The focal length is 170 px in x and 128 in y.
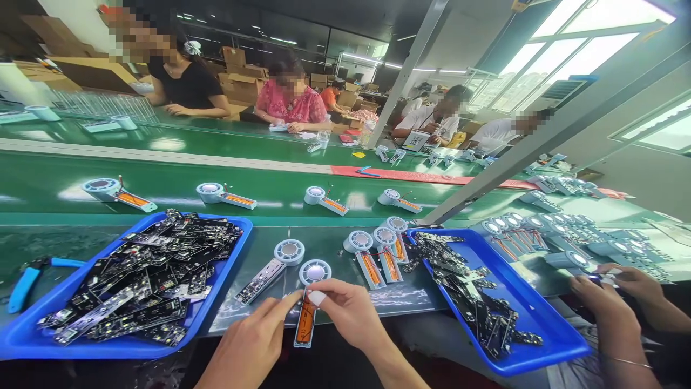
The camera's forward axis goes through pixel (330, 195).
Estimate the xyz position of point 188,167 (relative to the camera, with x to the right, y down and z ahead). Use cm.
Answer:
(-41.3, -10.8, 49.4)

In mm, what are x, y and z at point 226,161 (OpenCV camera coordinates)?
(-363, -156, 590)

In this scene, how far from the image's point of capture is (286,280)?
347 mm

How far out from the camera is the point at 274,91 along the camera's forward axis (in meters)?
0.956

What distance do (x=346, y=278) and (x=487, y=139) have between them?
1795 millimetres

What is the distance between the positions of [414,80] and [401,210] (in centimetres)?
568.3

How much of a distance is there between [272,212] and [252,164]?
26.5cm

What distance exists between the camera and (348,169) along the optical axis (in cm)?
74.7

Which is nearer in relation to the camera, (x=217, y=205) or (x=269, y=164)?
(x=217, y=205)

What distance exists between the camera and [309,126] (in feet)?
3.295

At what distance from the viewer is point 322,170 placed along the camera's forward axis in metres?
0.741

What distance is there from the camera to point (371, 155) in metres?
1.057

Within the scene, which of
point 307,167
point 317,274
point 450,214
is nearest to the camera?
point 317,274

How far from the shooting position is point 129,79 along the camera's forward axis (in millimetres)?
1281

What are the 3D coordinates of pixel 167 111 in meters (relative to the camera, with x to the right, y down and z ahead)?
(-0.914, -0.617, 0.944)

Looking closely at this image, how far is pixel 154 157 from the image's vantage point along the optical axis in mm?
488

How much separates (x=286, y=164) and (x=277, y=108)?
659mm

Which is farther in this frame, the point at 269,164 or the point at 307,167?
the point at 307,167

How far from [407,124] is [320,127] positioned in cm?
90.5

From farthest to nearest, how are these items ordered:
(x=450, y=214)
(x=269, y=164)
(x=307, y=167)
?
(x=307, y=167), (x=269, y=164), (x=450, y=214)

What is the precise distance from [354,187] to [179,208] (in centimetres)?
93.1

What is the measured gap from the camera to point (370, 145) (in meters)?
1.017
